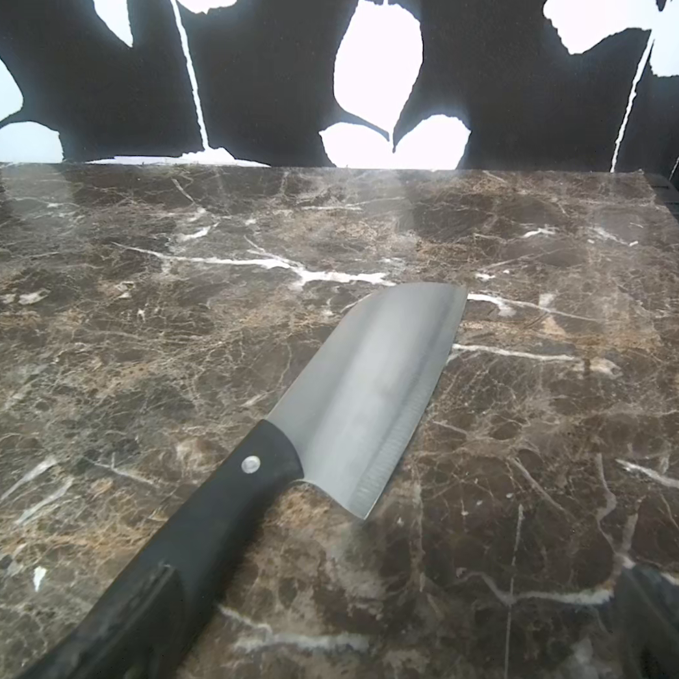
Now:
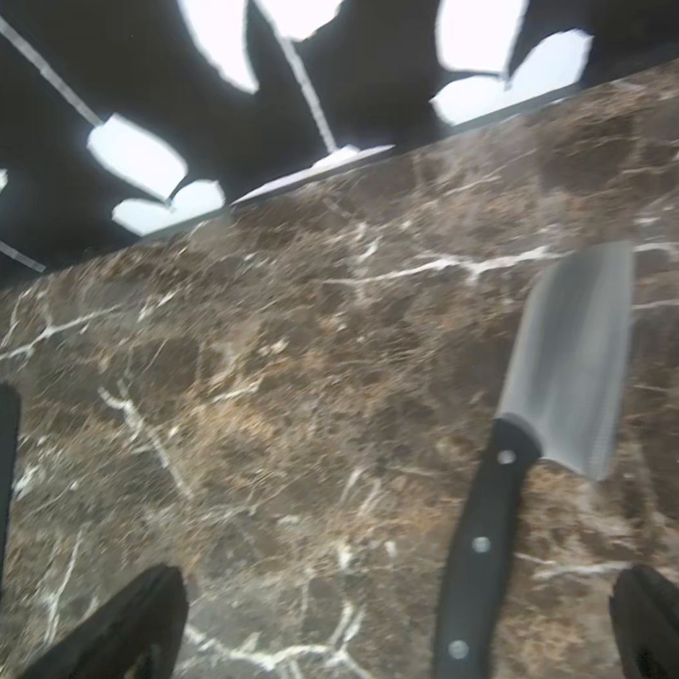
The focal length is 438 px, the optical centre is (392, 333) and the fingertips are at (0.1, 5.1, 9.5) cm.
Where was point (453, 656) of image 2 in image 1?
out of view
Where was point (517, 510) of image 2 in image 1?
[246, 546]
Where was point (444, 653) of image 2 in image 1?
out of view
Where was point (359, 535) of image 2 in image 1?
out of view
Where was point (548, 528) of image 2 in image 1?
[278, 576]
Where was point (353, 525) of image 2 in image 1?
out of view
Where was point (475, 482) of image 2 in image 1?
[192, 496]
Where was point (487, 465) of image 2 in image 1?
[218, 473]
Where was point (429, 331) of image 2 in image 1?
[228, 322]
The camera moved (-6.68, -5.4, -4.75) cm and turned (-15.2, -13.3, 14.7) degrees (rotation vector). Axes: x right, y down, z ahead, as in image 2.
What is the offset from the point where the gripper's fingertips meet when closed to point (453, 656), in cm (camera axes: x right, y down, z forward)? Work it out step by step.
Same point in image 1: out of view, so can't triangulate
Depth by eye: about 20.4 cm
Right of the camera: about 2.9 cm
Down from the camera: about 14.1 cm
Offset = (right, down, depth) - fingertips = (2.9, 14.1, 20.4) - (0.1, 5.1, 9.5) = (2.8, 9.0, 10.9) cm
Is that point where the fingertips would close? no
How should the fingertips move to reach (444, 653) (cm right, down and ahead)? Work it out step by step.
Same point in image 1: out of view, so can't triangulate
Depth by eye: about 20.5 cm
Right of the camera: about 2.5 cm
Down from the camera: about 14.0 cm
Offset = (right, down, depth) - fingertips = (2.5, 14.0, 20.5) - (0.1, 5.1, 9.5) = (2.4, 8.9, 11.0) cm
Is that point where the fingertips would close? no
